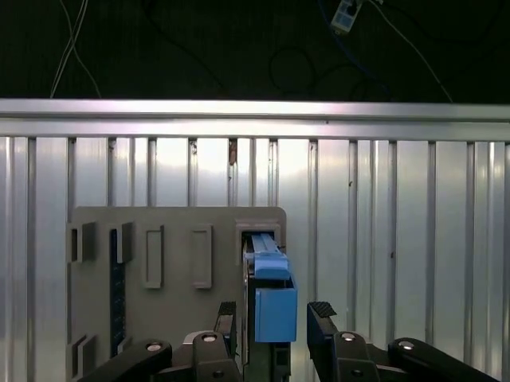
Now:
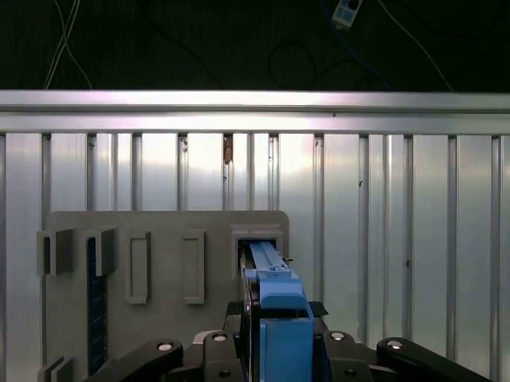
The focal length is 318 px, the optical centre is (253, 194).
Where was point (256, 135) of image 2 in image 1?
[257, 140]
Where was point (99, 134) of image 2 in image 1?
[118, 139]
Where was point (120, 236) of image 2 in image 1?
[137, 229]
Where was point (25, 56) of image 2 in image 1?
[34, 59]
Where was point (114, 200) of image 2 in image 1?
[131, 196]
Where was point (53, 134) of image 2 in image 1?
[78, 138]
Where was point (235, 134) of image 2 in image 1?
[239, 139]
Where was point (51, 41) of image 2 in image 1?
[59, 44]
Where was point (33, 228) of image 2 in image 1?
[60, 220]
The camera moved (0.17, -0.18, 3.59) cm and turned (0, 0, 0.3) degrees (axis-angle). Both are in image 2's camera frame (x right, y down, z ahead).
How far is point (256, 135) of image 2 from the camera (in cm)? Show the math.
Same point in image 1: (257, 140)
Lens distortion: small
With the camera's turn undone = (257, 140) rotated by (0, 0, -0.3) degrees = (257, 140)
Shift in y = 140 − 135 = 5 px, too small to triangulate
Depth ≈ 27.8 cm
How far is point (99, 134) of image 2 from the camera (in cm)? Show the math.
Same point in image 1: (118, 139)
Lens distortion: small
With the camera's turn undone = (118, 139) rotated by (0, 0, -0.3) degrees = (118, 140)
Shift in x = 118 − 99 = 19 px
Pixels from centre = 118 − 253 = -135 px
Depth = (focal length × move right − pixels from centre × move ahead) / shift = (318 × 0.17 − (-135) × 3.59) / 19 = (54.06 − (-484.65)) / 19 = 538.71 / 19 = 28.4 cm
